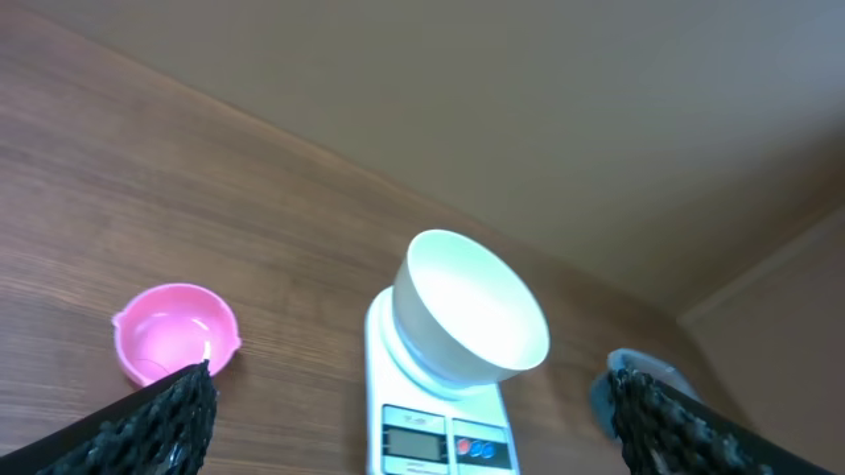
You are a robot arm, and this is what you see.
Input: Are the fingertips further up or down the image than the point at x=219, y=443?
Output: up
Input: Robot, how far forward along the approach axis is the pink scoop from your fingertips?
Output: 18.2 cm
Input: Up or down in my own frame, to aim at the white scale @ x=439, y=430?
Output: down
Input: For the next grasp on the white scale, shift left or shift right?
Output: right
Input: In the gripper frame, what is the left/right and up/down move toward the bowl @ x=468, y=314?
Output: right by 5.0 cm and down by 21.6 cm
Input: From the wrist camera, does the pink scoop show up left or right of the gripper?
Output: left
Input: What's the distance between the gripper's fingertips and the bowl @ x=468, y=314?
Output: 39.2 cm
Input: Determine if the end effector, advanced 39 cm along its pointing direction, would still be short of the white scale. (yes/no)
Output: no
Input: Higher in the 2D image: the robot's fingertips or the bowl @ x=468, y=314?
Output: the bowl @ x=468, y=314
